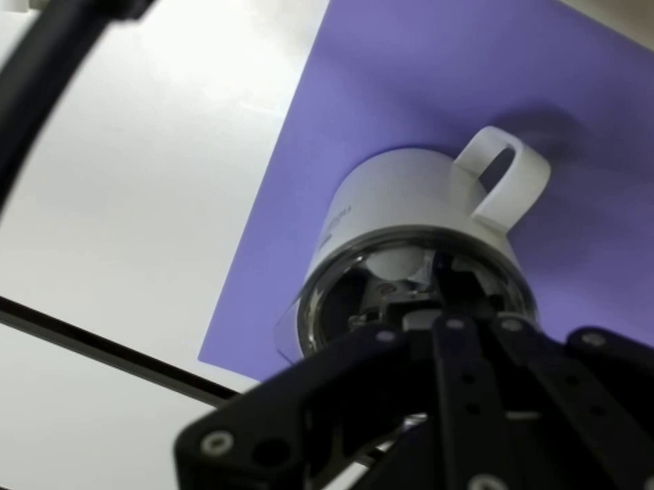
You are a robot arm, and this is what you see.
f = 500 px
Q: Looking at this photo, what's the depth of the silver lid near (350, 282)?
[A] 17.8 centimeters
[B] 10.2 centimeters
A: [A] 17.8 centimeters
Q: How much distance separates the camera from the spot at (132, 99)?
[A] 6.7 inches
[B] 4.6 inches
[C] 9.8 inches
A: [C] 9.8 inches
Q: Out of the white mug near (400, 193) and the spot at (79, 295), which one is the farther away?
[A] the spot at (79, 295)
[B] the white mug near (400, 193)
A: [A] the spot at (79, 295)
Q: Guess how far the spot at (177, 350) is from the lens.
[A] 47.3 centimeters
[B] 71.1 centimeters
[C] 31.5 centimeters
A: [C] 31.5 centimeters
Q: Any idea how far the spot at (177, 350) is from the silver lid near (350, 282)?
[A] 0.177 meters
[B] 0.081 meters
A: [A] 0.177 meters
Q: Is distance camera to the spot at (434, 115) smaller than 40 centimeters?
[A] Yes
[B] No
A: [A] Yes
